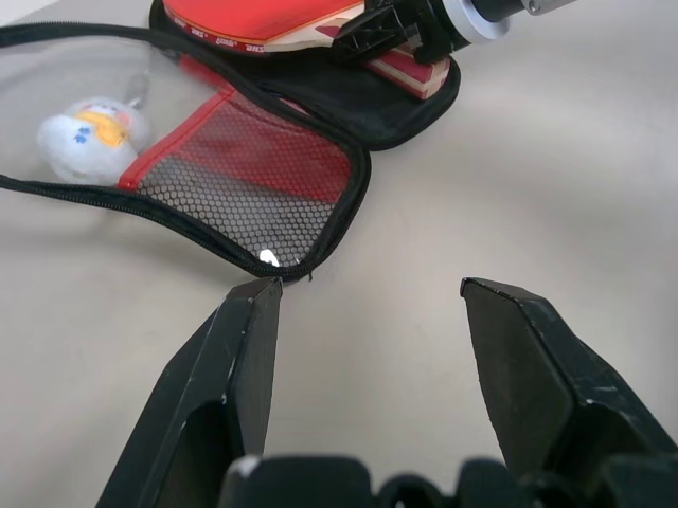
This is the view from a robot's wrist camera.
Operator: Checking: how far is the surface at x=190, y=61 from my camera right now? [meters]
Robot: I'd estimate 0.315 meters.
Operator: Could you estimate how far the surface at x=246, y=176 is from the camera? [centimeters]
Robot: It's 24.5 centimeters away.
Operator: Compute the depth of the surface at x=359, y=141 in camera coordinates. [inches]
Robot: Roughly 10.6 inches from the viewpoint.
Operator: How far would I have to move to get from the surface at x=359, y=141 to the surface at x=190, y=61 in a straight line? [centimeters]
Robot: 15.4 centimeters or so.
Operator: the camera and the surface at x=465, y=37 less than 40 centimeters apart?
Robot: yep
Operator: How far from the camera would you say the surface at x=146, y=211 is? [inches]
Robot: I'd say 8.2 inches.
